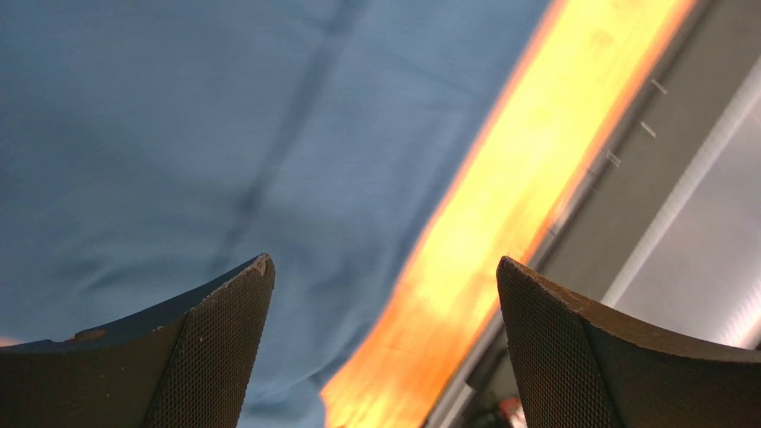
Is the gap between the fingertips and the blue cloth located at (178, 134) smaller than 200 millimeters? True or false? true
